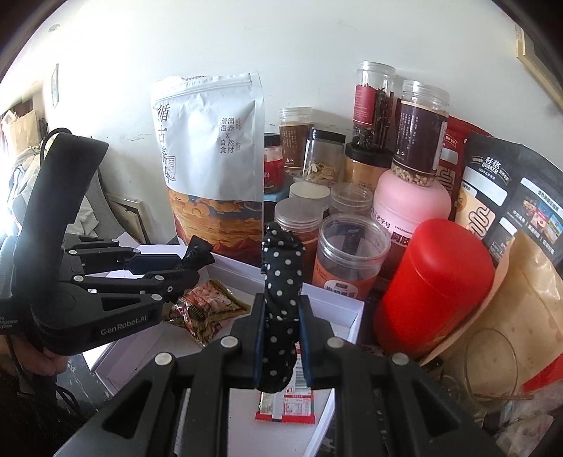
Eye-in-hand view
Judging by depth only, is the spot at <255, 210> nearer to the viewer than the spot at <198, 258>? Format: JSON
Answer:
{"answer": false}
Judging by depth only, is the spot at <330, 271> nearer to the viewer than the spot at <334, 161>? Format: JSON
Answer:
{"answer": true}
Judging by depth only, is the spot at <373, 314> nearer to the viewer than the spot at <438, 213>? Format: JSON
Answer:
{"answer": false}
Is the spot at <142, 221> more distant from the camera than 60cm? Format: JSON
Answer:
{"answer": true}
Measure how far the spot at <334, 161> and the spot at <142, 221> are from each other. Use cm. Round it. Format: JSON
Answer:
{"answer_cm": 83}
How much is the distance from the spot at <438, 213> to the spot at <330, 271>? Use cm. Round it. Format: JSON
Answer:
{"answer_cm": 14}
